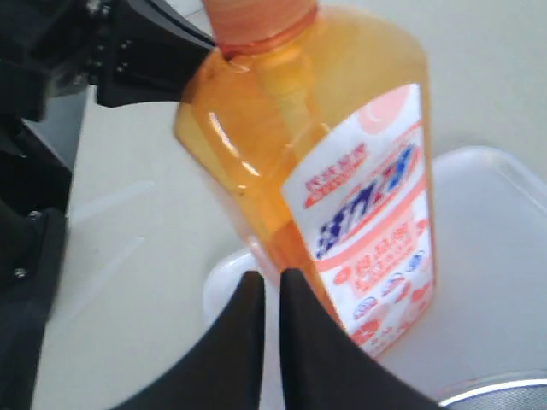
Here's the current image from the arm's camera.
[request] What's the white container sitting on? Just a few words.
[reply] a pale, light-coloured surface
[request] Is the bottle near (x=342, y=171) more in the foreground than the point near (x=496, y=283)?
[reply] yes
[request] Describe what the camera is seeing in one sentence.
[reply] A black gripper is by a tilted orange bottle with a white, red and blue label, above a white container on a pale surface.
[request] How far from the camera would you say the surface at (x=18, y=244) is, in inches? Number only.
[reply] 16.5
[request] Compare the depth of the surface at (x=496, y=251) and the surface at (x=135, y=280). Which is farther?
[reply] surface at (x=135, y=280)
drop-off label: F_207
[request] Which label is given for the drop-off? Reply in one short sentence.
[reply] The drop-off label is F_207.
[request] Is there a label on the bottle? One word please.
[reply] Yes
